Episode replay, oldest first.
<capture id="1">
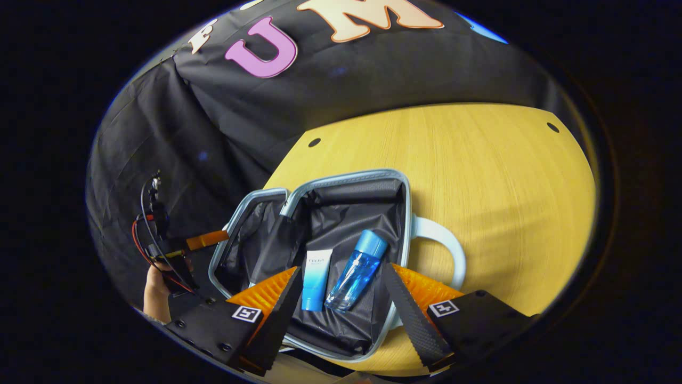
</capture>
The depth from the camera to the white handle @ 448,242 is 19.6 cm.
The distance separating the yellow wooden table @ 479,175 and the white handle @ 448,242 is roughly 18.1 cm.
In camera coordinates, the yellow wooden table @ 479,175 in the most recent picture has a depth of 25.3 cm.
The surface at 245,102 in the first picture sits 55.4 cm from the camera.
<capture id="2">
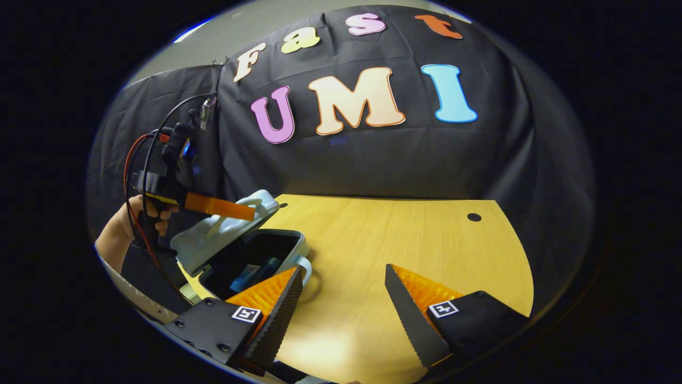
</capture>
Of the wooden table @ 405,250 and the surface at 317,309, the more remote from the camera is the wooden table @ 405,250.
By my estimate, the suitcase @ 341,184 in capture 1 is 30.7 cm from the camera.
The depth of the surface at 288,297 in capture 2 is 9.3 cm.
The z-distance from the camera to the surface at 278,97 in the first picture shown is 53.4 cm.
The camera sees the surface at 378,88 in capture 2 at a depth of 56.3 cm.
